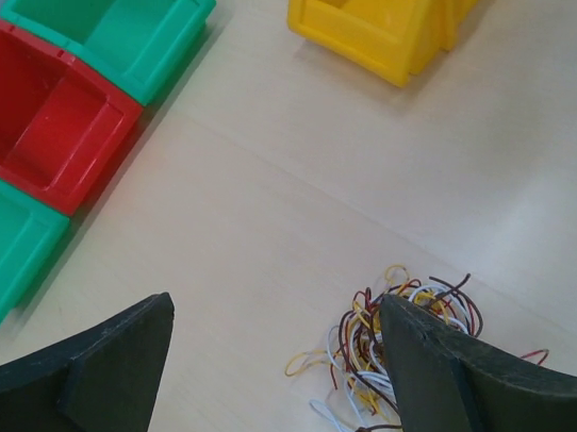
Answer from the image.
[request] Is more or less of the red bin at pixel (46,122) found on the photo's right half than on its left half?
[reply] less
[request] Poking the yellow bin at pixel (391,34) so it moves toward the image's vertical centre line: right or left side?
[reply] right
